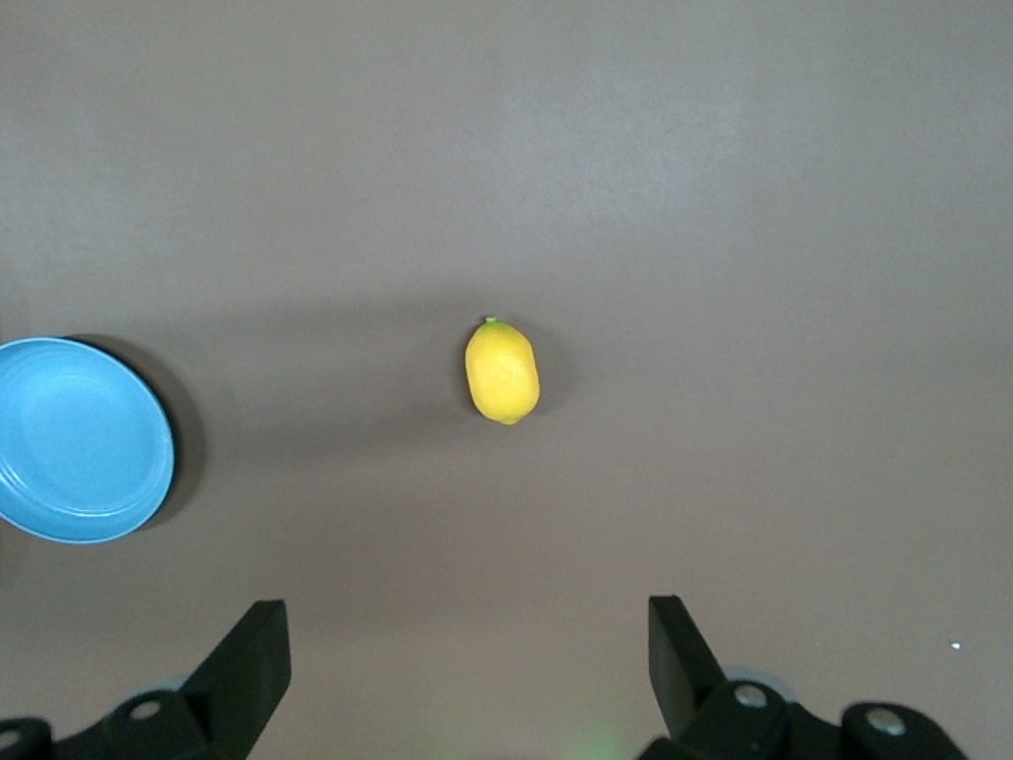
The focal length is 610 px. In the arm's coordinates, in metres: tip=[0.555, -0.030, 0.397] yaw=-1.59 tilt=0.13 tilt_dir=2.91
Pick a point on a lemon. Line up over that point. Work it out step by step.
Lemon: pixel (500, 368)
Going straight down, the gripper lands at: (503, 354)
Offset right in the picture ≈ -0.002 m
Offset up in the picture ≈ -0.011 m
Picture right, in the arm's axes = (cos(yaw), sin(yaw)) = (cos(-1.59), sin(-1.59)) = (-0.019, -1.000)
Picture up, in the arm's axes = (-sin(yaw), cos(yaw)) = (1.000, -0.019)
Move = offset right * picture right + offset up * picture up = -0.002 * (-0.019, -1.000) + (-0.011) * (1.000, -0.019) = (-0.011, 0.002) m
Target = tip + move = (0.555, -0.030) + (-0.011, 0.002) = (0.544, -0.028) m
Distance to move = sqrt((-0.011)^2 + 0.002^2) = 0.011 m
Lined up already (within 0.02 m)? 0.011 < 0.02, so yes
